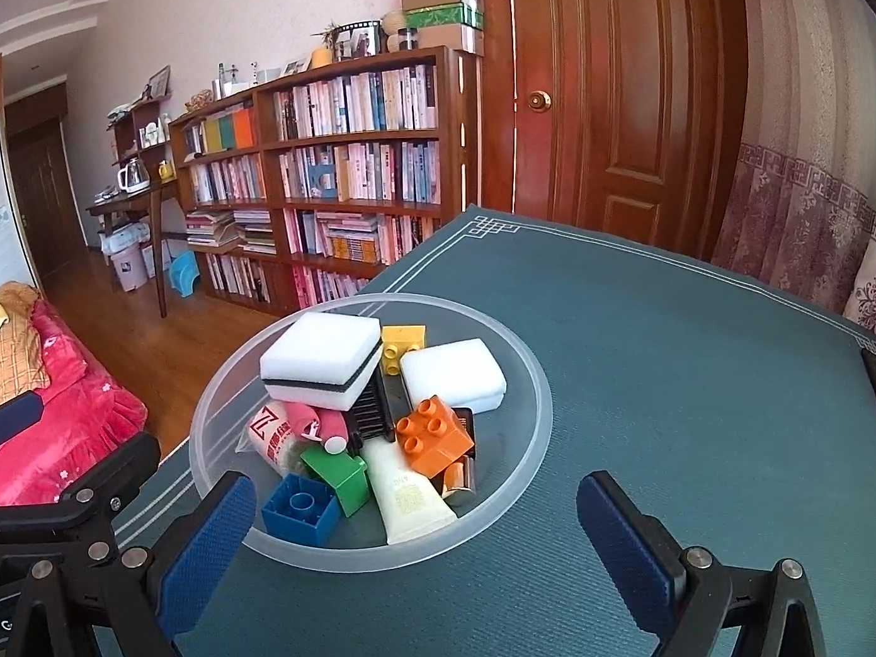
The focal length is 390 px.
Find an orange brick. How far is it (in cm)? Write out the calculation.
Position in the image: (437, 437)
Edges: (413, 410), (451, 467)
Size in pixels = sqrt((451 - 413)**2 + (467 - 410)**2) = 69 px
Actual size ~ 3.7 cm
Distance from the camera = focal length * actual size / size in pixels = 390 * 3.7 / 69 = 20.9 cm
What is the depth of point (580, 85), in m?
0.82
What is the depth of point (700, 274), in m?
0.40
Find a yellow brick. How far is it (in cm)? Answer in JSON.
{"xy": [402, 339], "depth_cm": 26.9}
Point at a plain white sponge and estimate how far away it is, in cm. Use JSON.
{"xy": [453, 377], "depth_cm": 23.9}
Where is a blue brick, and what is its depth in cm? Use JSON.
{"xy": [298, 509], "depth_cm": 17.5}
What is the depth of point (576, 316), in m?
0.34
